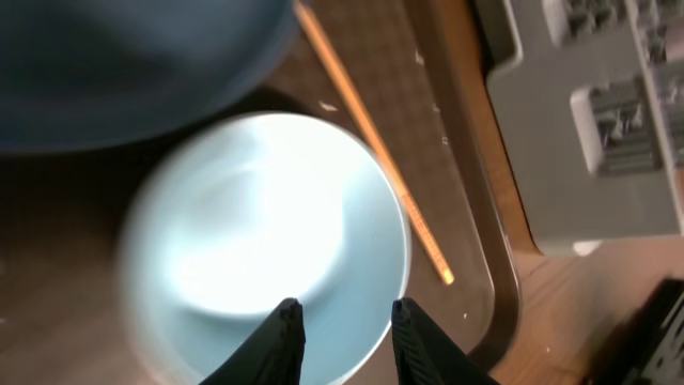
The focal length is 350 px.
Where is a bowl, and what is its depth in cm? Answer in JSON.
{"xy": [267, 218], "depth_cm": 18.5}
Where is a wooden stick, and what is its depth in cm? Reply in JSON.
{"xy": [310, 22], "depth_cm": 20.5}
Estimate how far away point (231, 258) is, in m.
0.17
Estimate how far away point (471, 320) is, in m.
0.26
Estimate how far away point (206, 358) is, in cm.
15.6
